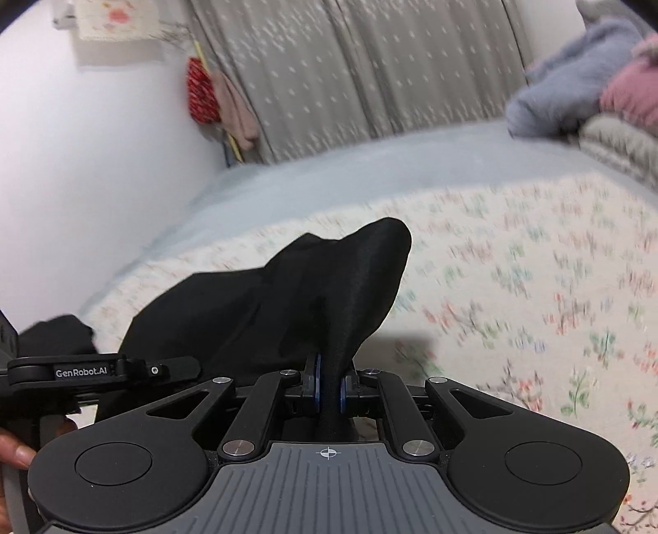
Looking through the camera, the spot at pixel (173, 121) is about 1.78 metres away.
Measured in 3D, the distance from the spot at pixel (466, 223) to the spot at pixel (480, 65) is 1.91 metres.
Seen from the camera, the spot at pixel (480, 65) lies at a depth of 1.45 metres.
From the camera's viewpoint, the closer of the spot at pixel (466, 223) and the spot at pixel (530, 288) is the spot at pixel (530, 288).
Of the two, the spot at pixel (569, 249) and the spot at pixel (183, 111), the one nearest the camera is the spot at pixel (569, 249).
